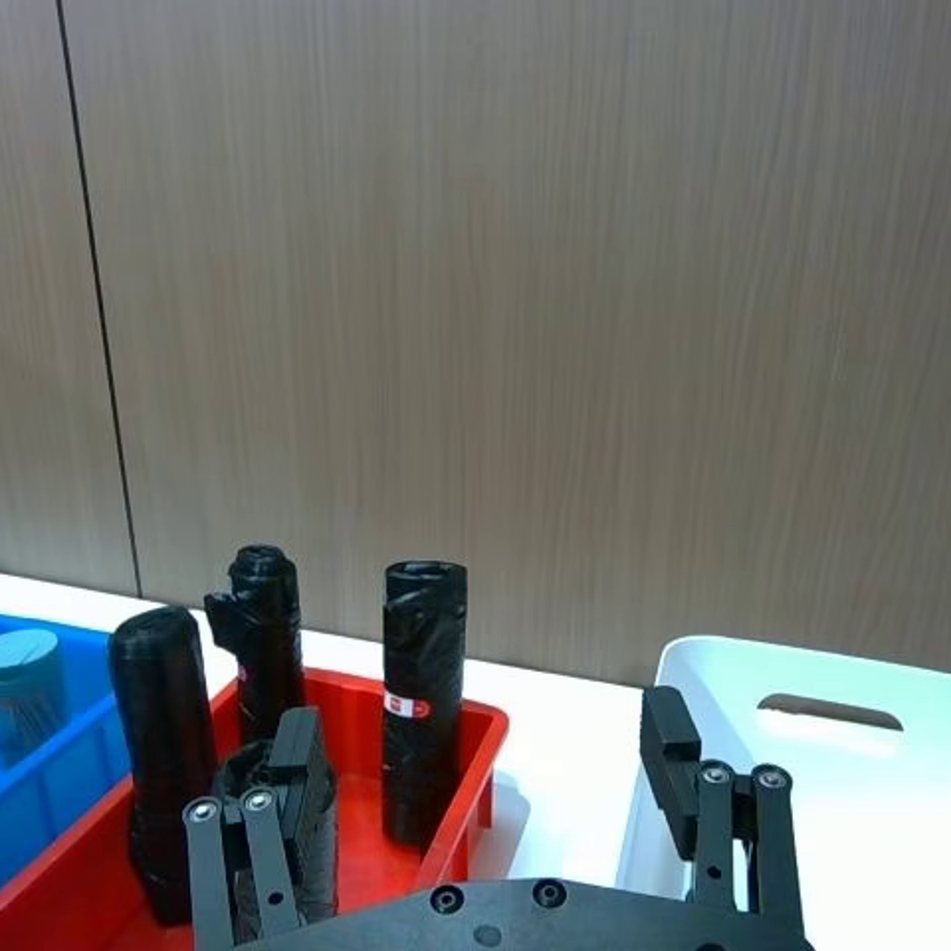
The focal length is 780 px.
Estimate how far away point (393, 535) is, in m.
0.639
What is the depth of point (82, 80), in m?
0.597
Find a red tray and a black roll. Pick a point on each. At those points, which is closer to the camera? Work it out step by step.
Red tray: pixel (74, 900), depth ≈ 36.1 cm
Black roll: pixel (424, 593), depth ≈ 41.2 cm
Compare the depths: 36.1 < 41.2
Closer: red tray
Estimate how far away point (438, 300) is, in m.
0.570
